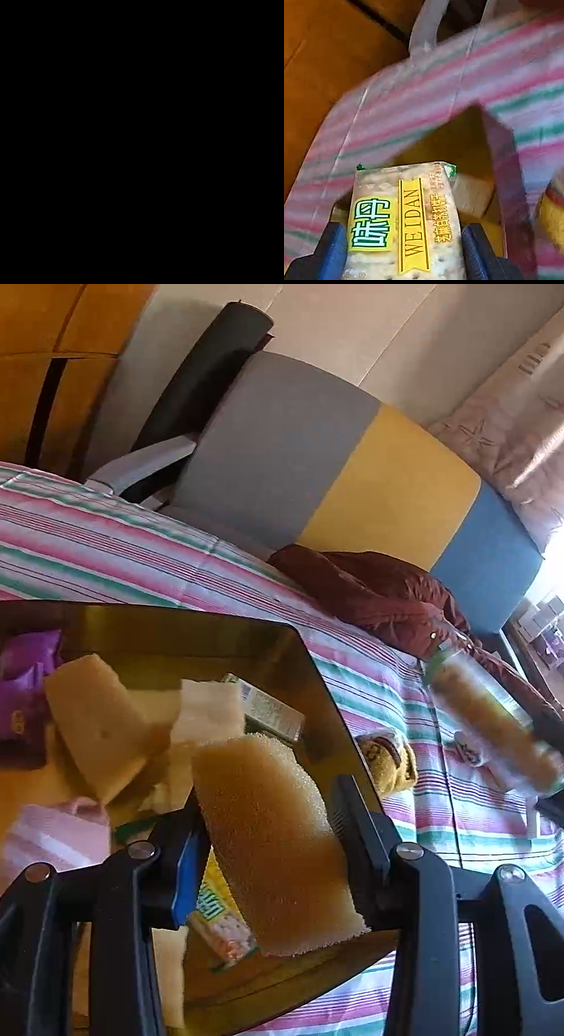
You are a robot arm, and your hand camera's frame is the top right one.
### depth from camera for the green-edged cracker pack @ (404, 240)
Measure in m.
Somewhere near 0.112 m.

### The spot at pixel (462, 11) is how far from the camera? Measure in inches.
The spot at pixel (462, 11) sits about 47.8 in away.

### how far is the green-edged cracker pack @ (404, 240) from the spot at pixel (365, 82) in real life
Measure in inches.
About 27.3 in.

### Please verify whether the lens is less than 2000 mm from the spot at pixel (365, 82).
yep

